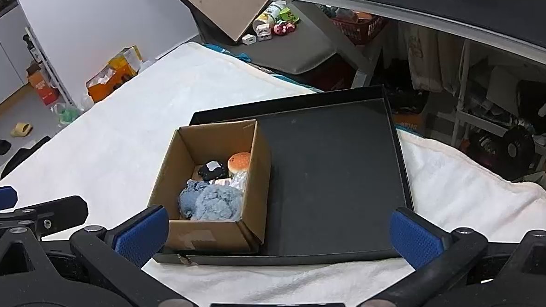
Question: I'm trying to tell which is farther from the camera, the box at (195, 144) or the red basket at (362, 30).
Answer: The red basket

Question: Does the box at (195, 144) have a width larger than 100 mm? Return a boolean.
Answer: True

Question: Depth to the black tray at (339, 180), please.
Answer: Roughly 56.8 cm

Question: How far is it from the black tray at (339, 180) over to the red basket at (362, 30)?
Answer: Roughly 47.9 cm

